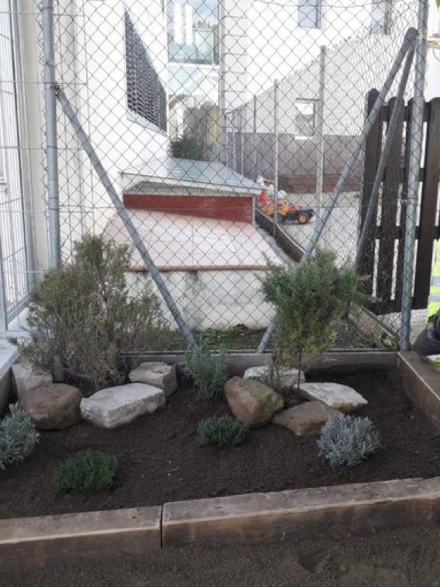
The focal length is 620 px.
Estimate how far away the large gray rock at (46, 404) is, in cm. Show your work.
Endpoints: (18, 401), (81, 401)
Actual size: about 33.0 cm
Size in pixels = 81 - 18 = 63 px
Distance = focal length * actual size / size in pixels = 620 * 33.0 / 63 = 324.8 cm
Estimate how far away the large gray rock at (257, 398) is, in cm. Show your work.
Endpoints: (226, 401), (284, 401)
Actual size: about 31.0 cm
Size in pixels = 284 - 226 = 58 px
Distance = focal length * actual size / size in pixels = 620 * 31.0 / 58 = 331.4 cm
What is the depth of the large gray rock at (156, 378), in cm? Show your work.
Endpoints: (132, 369), (177, 387)
Actual size: about 28.8 cm
Size in pixels = sqrt((177 - 132)^2 + (387 - 369)^2) = 48 px
Distance = focal length * actual size / size in pixels = 620 * 28.8 / 48 = 372.0 cm
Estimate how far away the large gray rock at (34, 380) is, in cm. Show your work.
Endpoints: (16, 393), (52, 376)
Actual size: about 22.8 cm
Size in pixels = sqrt((52 - 16)^2 + (393 - 376)^2) = 40 px
Distance = focal length * actual size / size in pixels = 620 * 22.8 / 40 = 353.4 cm
